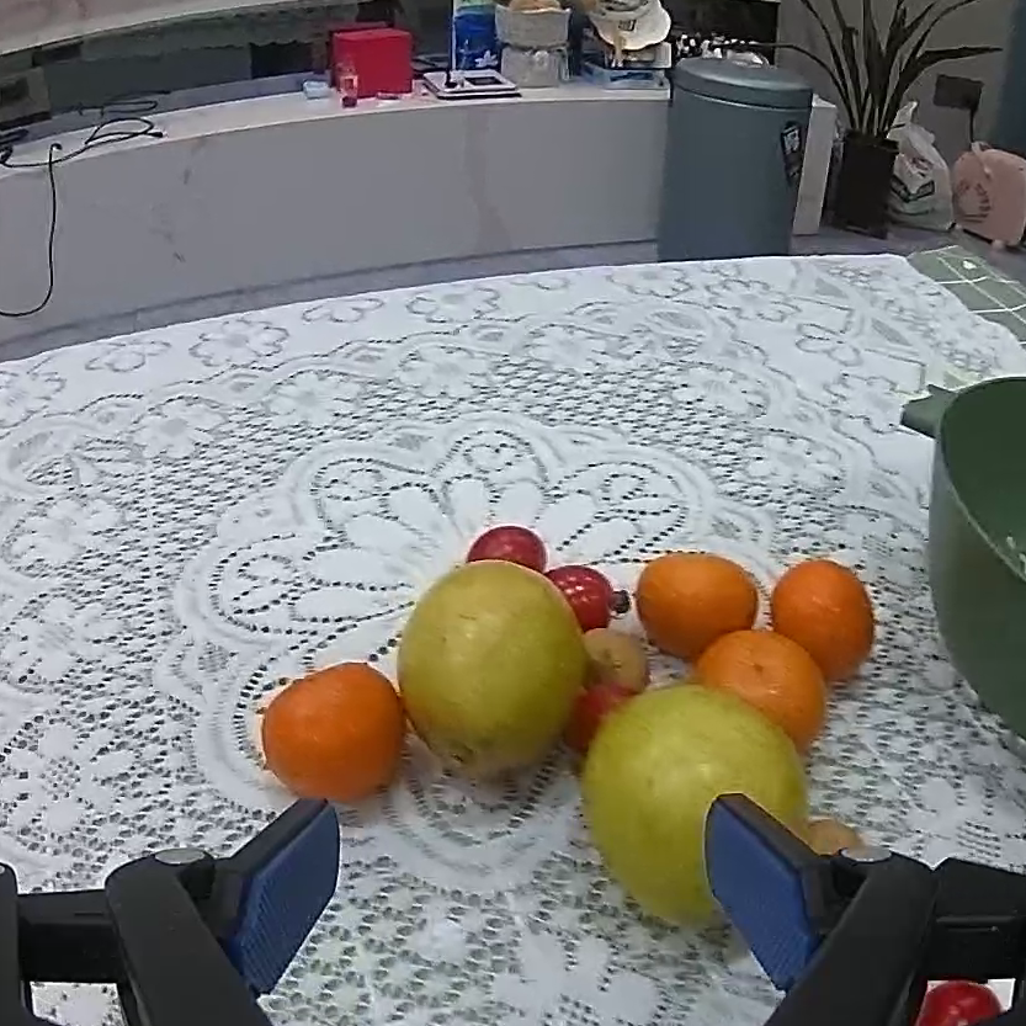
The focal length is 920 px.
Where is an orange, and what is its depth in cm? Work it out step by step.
Location: (333, 732)
Edge pixels: (269, 767), (403, 707)
Size in the image = sqrt((403 - 269)**2 + (767 - 707)**2) = 147 px
True size ~ 4.5 cm
Distance from the camera = focal length * true size / size in the image = 920 * 4.5 / 147 = 28.2 cm
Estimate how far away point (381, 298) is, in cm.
57.5
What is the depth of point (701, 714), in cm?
24.6
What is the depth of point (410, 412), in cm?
46.8
